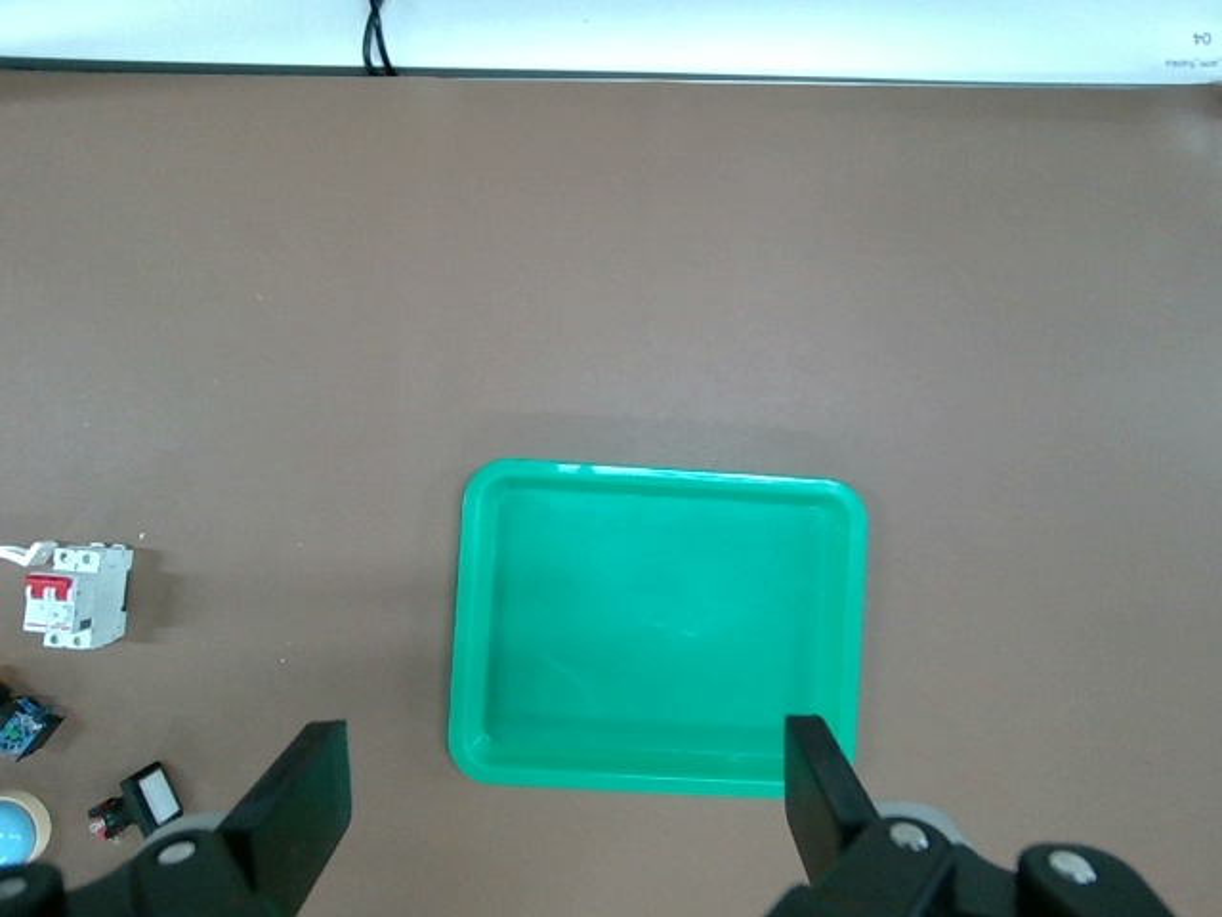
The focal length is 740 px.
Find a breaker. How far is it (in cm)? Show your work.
Position in the image: (73, 597)
Edges: (71, 648), (81, 546)
Size in pixels = √((81 − 71)² + (648 − 546)²) = 102 px
Actual size ≈ 7.8 cm
Depth = focal length × actual size ÷ size in pixels = 740 × 7.8 ÷ 102 = 56.6 cm
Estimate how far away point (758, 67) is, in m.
0.639
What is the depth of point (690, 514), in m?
0.630
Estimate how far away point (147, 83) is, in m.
0.629
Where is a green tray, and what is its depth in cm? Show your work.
Position in the image: (652, 612)
Edges: (457, 618), (859, 643)
Size in pixels = √((859 − 457)² + (643 − 618)²) = 403 px
Actual size ≈ 33.2 cm
Depth = focal length × actual size ÷ size in pixels = 740 × 33.2 ÷ 403 = 61.0 cm
